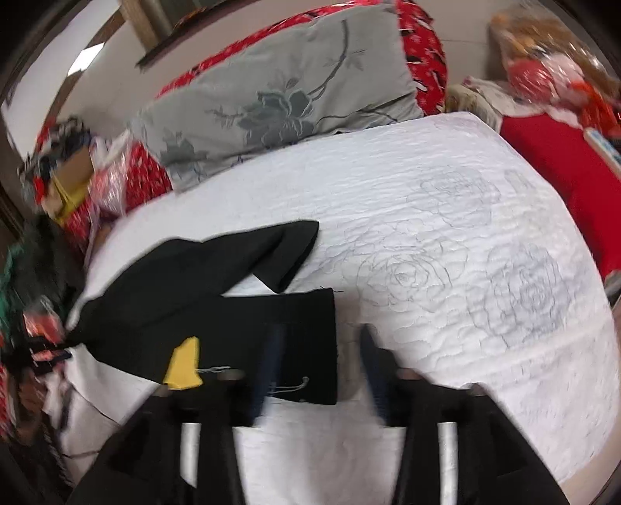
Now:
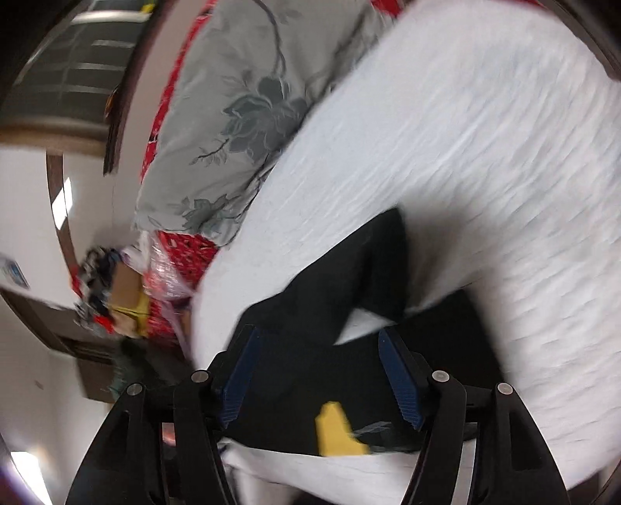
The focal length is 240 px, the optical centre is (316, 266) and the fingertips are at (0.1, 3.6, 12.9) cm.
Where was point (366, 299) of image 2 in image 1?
[260, 270]
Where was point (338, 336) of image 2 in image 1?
[227, 290]
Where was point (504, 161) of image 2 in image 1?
[407, 233]
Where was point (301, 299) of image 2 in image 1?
[214, 253]
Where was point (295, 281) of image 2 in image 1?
[217, 239]
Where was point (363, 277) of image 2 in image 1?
[269, 253]
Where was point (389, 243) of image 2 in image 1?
[299, 236]
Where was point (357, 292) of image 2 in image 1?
[256, 262]
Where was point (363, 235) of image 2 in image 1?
[285, 227]
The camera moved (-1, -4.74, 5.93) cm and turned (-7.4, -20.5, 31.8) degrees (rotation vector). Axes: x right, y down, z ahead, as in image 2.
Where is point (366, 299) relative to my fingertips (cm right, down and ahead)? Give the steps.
Same point in image 1: (260, 270)
Lens distortion: small
Corrected for the turn = (260, 270) rotated by (7.4, 20.5, -31.8) degrees = (345, 246)
Disparity in y = 246 - 299 = -53 px
Pixels from centre = 246 - 266 = -20 px
Depth = (focal length × move down - pixels from centre × move ahead) / disparity = (240 × (-4.74) - (-20) × 5.93) / (-53) = (-1137.6 - (-118.6)) / (-53) = -1019 / (-53) = 19.2 cm
Right of the camera = (x - centre x) × depth / focal length = (366 - 316) × 19.2 / 240 = 4.0 cm
Down from the camera = (y - centre y) × depth / focal length = (299 - 266) × 19.2 / 240 = 2.6 cm
From the fingertips = (right, down, depth) - fingertips = (4.0, 2.6, 19.2) - (0.1, 3.6, 12.9) = (3.9, -1.0, 6.3) cm
Would closing now pinch that exact spot? no
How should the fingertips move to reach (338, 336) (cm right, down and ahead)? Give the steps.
Same point in image 1: (227, 290)
Lens distortion: small
Corrected for the turn = (227, 290) rotated by (7.4, 20.5, -31.8) degrees = (329, 278)
Disparity in y = 278 - 336 = -58 px
Pixels from centre = 278 - 266 = 12 px
Depth = (focal length × move down - pixels from centre × move ahead) / disparity = (240 × (-4.74) - 12 × 5.93) / (-58) = (-1137.6 - 71.16) / (-58) = -1208.76 / (-58) = 20.8 cm
Right of the camera ≈ 2.0 cm
Down from the camera ≈ 6.3 cm
From the fingertips = (right, down, depth) - fingertips = (2.0, 6.3, 20.8) - (0.1, 3.6, 12.9) = (1.9, 2.7, 7.9) cm
Would closing now pinch that exact spot? no
